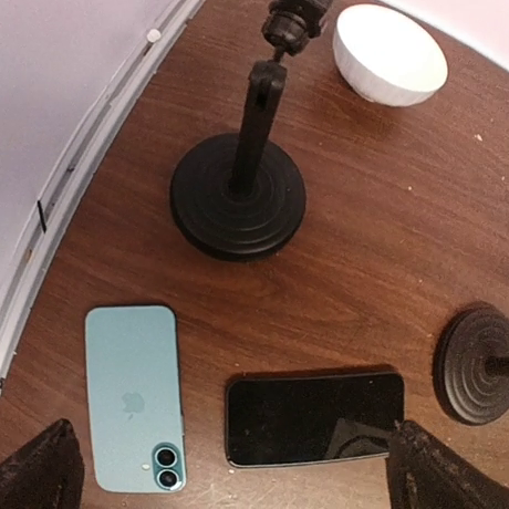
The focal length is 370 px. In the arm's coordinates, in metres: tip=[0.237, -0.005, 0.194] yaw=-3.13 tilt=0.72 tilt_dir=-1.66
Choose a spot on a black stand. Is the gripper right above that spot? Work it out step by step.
Black stand: at (480, 364)
Spot straight below the gripper: (214, 392)
Error right in the picture ≈ 0.234 m
Error up in the picture ≈ 0.008 m
Picture right, in the arm's axes = (cos(yaw), sin(yaw)) = (cos(-3.13), sin(-3.13)) = (-1.000, -0.012)
Picture up, in the arm's axes = (-sin(yaw), cos(yaw)) = (0.012, -1.000)
Move = error right × picture right + error up × picture up = 0.234 × (-1.000, -0.012) + 0.008 × (0.012, -1.000) = (-0.234, -0.011) m
Target = tip + move = (0.237, -0.005) + (-0.234, -0.011) = (0.003, -0.016) m
Distance to move = √((-0.234)² + (-0.011)²) = 0.234 m
Lined up (within 0.02 m)? 0.234 ≥ 0.02, so no
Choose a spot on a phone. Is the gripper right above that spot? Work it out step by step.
Phone: at (131, 340)
Spot straight below the gripper: (214, 392)
Error right in the picture ≈ -0.064 m
Error up in the picture ≈ 0.039 m
Picture right, in the arm's axes = (cos(yaw), sin(yaw)) = (cos(-3.13), sin(-3.13)) = (-1.000, -0.012)
Picture up, in the arm's axes = (-sin(yaw), cos(yaw)) = (0.012, -1.000)
Move = error right × picture right + error up × picture up = -0.064 × (-1.000, -0.012) + 0.039 × (0.012, -1.000) = (0.064, -0.038) m
Target = tip + move = (0.237, -0.005) + (0.064, -0.038) = (0.301, -0.043) m
Distance to move = √(0.064² + (-0.038)²) = 0.074 m
Lined up (within 0.02 m)? 0.074 ≥ 0.02, so no
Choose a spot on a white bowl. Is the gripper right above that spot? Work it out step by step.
White bowl: at (390, 60)
Spot straight below the gripper: (214, 392)
Error right in the picture ≈ 0.172 m
Error up in the picture ≈ 0.308 m
Picture right, in the arm's axes = (cos(yaw), sin(yaw)) = (cos(-3.13), sin(-3.13)) = (-1.000, -0.012)
Picture up, in the arm's axes = (-sin(yaw), cos(yaw)) = (0.012, -1.000)
Move = error right × picture right + error up × picture up = 0.172 × (-1.000, -0.012) + 0.308 × (0.012, -1.000) = (-0.168, -0.310) m
Target = tip + move = (0.237, -0.005) + (-0.168, -0.310) = (0.069, -0.315) m
Distance to move = √((-0.168)² + (-0.310)²) = 0.353 m
Lined up (within 0.02 m)? 0.353 ≥ 0.02, so no
